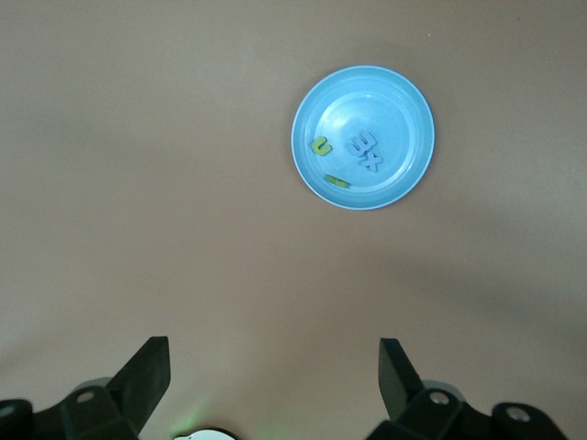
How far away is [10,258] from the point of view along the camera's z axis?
69.7cm

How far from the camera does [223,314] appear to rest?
63.9cm

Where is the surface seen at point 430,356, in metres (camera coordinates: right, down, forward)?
(0.222, 0.219, 0.586)

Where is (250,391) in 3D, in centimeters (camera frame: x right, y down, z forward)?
(-8.6, 31.7, 66.7)

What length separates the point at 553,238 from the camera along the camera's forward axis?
510mm

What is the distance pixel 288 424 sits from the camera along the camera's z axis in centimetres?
66.9

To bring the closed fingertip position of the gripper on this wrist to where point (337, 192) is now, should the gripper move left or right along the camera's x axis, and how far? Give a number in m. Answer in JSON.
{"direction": "right", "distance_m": 0.072}

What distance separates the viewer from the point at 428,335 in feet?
1.896

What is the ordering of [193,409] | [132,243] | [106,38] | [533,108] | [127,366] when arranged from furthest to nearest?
[193,409] > [132,243] > [106,38] > [533,108] > [127,366]

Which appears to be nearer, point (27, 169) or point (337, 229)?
point (337, 229)

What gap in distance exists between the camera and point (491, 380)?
1.892 ft

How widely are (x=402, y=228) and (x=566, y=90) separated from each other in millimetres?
279

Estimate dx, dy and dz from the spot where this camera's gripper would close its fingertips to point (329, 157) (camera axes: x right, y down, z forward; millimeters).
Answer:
(60, -163, 370)

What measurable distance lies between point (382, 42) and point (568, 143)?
288 mm

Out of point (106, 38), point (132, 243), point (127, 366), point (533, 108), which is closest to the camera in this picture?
point (127, 366)

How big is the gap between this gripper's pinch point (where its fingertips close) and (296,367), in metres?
0.511

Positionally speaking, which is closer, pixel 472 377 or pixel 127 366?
pixel 127 366

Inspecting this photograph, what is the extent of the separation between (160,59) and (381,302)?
522mm

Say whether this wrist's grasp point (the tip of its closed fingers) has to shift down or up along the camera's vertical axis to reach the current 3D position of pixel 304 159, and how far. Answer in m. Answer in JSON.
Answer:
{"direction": "up", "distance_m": 0.158}

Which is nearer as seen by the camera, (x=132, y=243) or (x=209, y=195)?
(x=209, y=195)

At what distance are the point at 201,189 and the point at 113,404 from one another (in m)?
0.512

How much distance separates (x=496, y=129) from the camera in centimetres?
49.1

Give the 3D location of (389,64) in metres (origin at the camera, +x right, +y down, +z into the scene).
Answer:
(0.131, -0.224, 0.497)

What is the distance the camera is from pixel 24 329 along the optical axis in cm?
73.4

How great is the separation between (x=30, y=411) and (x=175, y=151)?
527 mm

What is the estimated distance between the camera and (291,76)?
1.719ft
